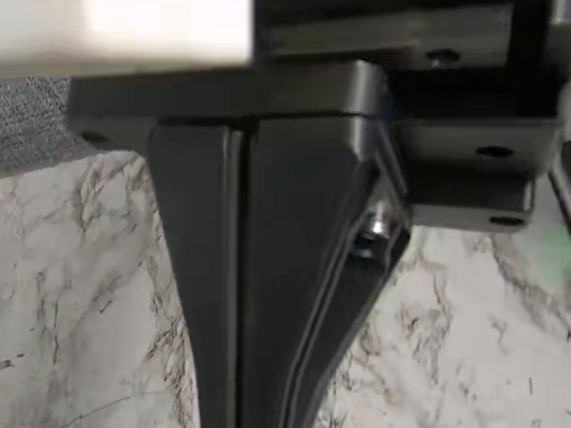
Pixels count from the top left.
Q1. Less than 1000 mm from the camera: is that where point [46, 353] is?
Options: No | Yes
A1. Yes

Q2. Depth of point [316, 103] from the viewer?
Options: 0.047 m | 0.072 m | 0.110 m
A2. 0.110 m

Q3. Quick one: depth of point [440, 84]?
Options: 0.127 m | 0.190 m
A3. 0.127 m

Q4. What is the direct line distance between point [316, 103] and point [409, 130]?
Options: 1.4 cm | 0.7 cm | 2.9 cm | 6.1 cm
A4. 2.9 cm

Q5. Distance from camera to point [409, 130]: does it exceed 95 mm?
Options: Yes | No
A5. Yes

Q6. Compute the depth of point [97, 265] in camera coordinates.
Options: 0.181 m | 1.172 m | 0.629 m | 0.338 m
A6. 0.629 m

